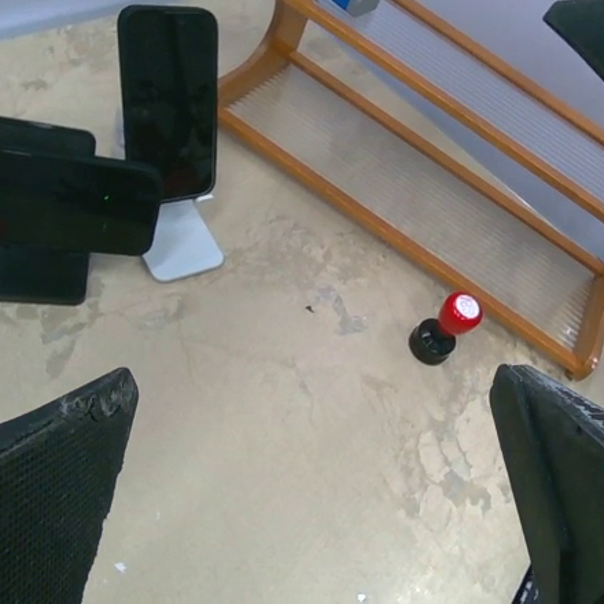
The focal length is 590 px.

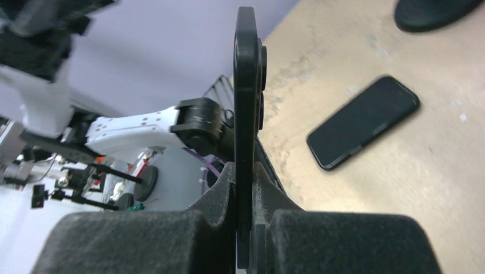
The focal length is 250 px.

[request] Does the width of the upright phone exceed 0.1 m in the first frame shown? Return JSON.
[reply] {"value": false}
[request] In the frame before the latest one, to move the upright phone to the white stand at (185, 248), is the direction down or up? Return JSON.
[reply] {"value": "down"}
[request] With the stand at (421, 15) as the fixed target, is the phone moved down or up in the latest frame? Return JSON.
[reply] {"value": "up"}
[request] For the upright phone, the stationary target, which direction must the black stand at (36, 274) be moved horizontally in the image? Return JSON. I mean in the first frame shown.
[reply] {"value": "right"}
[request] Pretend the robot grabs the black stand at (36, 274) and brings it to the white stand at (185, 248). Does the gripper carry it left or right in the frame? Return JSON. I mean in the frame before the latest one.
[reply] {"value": "right"}
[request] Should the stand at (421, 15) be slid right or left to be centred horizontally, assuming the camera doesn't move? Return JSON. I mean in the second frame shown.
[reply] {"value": "left"}
